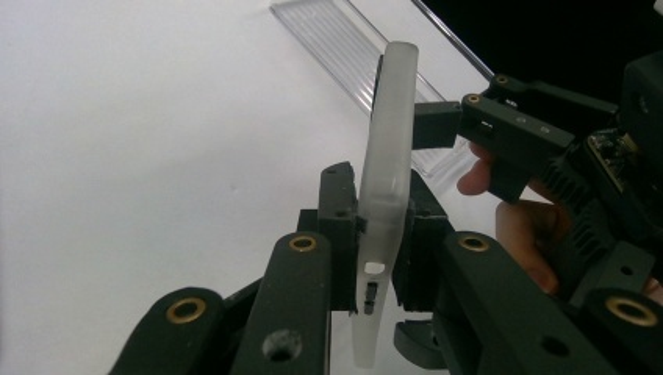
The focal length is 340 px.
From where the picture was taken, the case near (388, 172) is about 7.9 centimetres away.
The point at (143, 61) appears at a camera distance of 26.8 centimetres.
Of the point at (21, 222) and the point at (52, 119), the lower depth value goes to the point at (21, 222).
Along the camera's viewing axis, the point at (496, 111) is 15.1 centimetres out.
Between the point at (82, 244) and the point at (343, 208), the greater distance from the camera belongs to the point at (82, 244).
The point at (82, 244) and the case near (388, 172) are 19.9 centimetres apart.
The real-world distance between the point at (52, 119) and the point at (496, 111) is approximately 26.6 centimetres.
